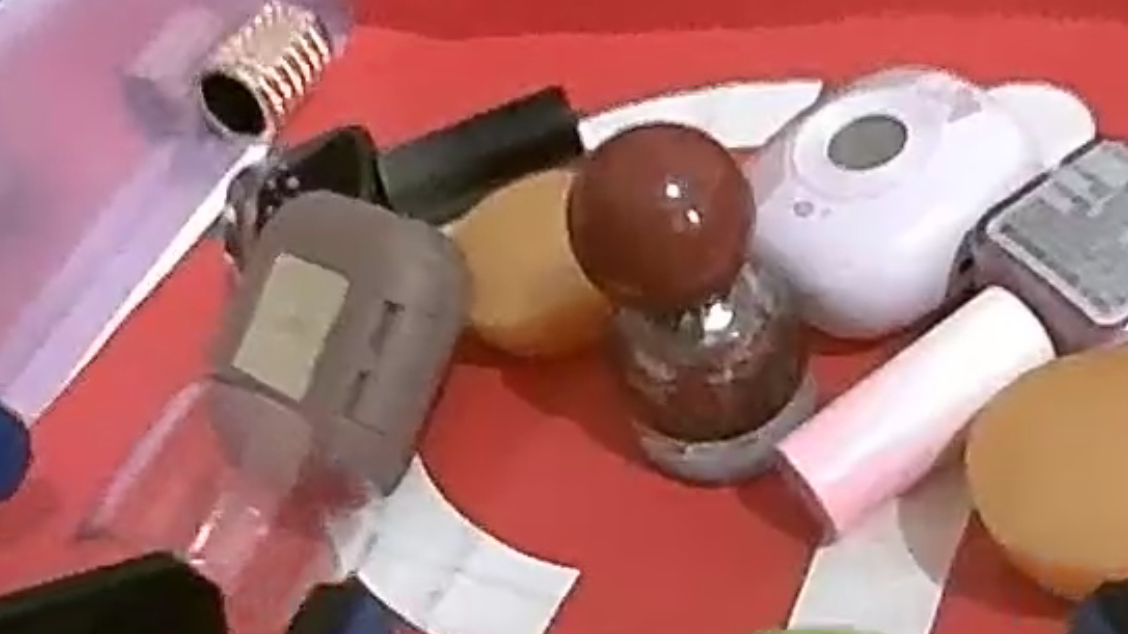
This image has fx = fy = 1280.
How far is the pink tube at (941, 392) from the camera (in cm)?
18.5
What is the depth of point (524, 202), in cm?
22.9
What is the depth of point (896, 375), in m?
0.179
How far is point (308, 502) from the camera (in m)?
0.191
